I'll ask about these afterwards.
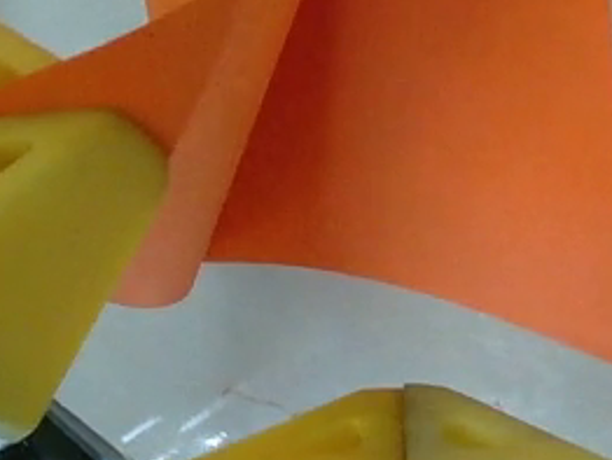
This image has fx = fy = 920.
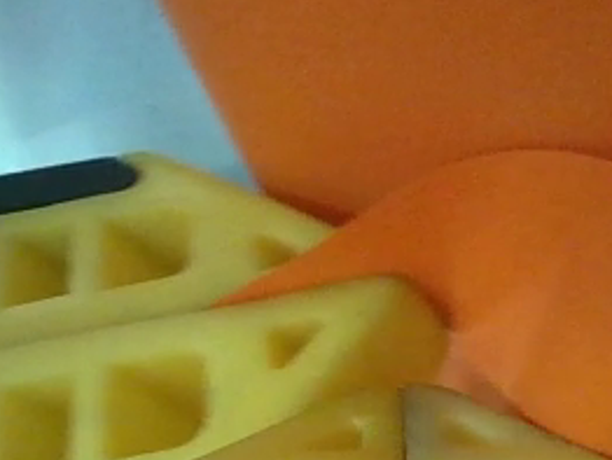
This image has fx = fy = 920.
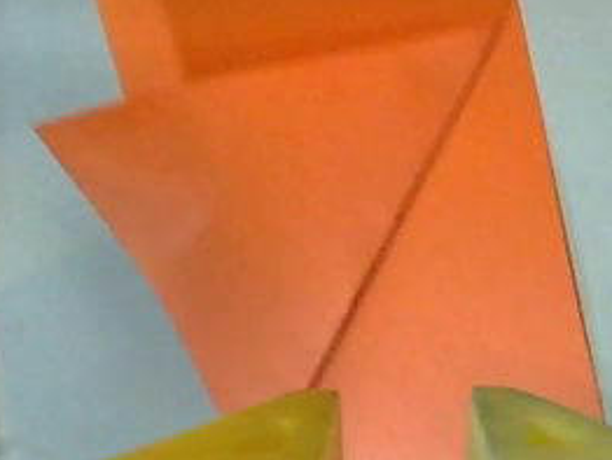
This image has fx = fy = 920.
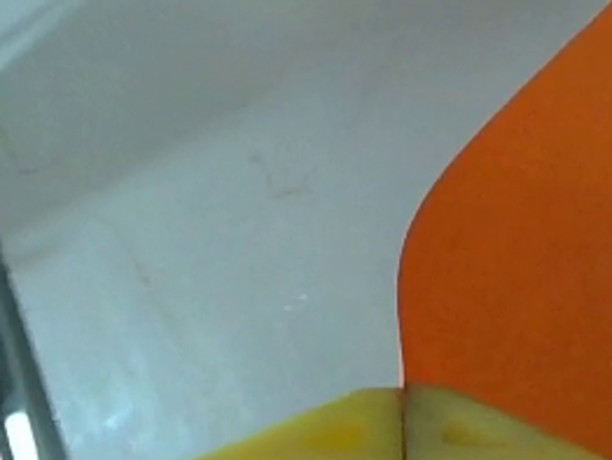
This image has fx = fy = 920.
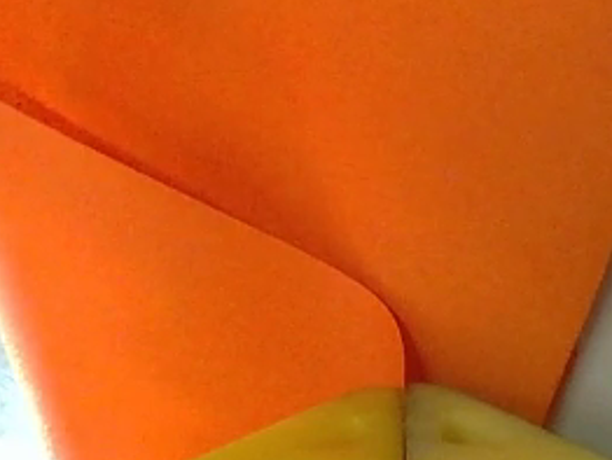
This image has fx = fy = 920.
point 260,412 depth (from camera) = 0.11 m
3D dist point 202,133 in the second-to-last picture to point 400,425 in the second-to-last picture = 0.18 m
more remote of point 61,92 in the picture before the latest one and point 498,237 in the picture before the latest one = point 61,92 in the picture before the latest one
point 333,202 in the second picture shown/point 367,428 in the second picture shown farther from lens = point 333,202 in the second picture shown
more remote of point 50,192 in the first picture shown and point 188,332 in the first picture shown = point 188,332 in the first picture shown
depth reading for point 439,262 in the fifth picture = 0.09 m
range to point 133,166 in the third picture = 0.21 m
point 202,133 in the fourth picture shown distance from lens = 0.25 m
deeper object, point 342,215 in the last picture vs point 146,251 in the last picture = point 146,251 in the last picture
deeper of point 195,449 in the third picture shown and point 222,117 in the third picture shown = point 222,117 in the third picture shown
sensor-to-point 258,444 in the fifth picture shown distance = 0.08 m
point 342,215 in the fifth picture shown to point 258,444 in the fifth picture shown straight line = 0.03 m
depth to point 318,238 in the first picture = 0.19 m
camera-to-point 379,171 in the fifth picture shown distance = 0.10 m
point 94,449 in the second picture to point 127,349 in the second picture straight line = 0.01 m
